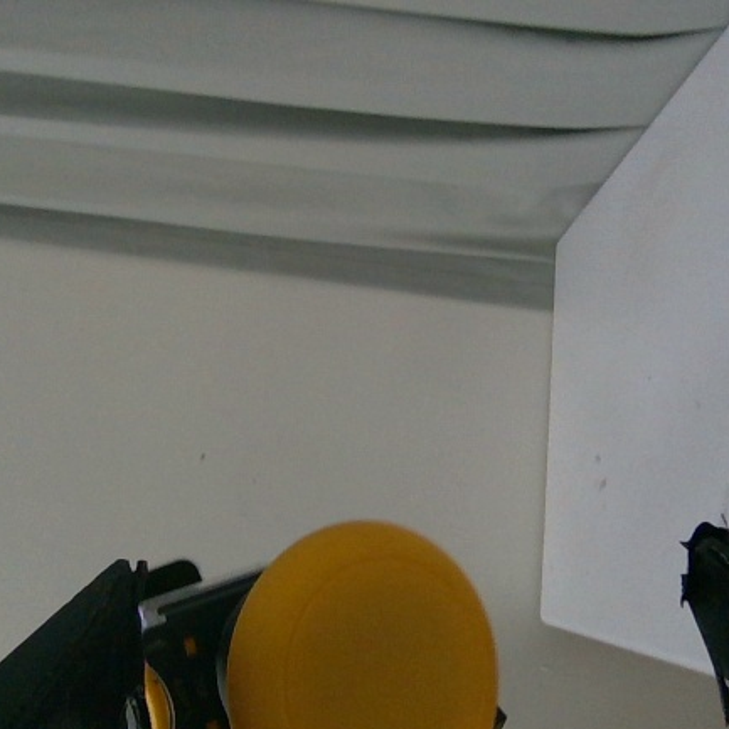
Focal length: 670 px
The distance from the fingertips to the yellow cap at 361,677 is 24 millimeters.
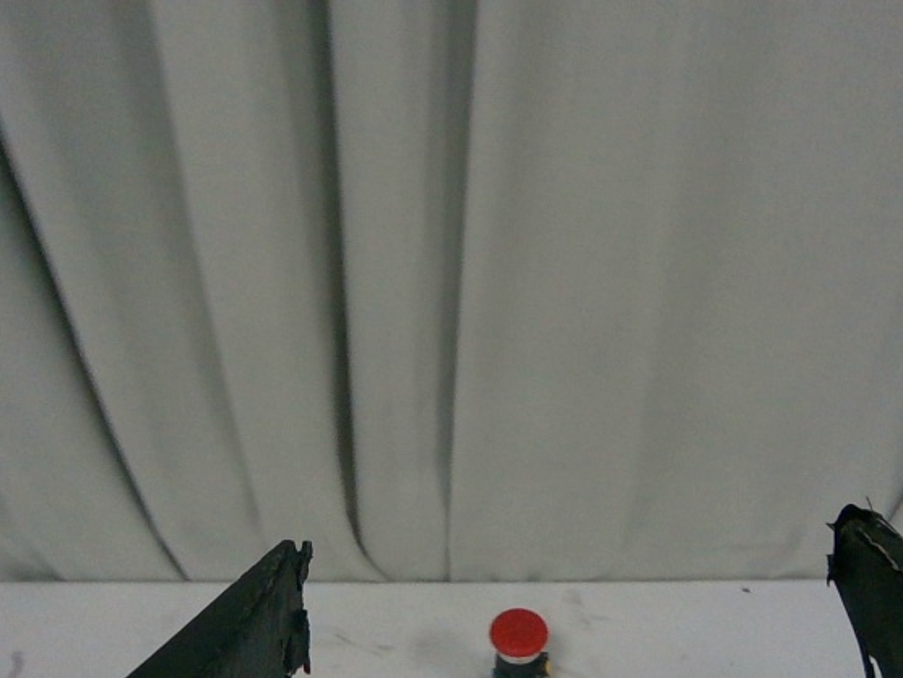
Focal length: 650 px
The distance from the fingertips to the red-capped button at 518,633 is 339 millimeters.
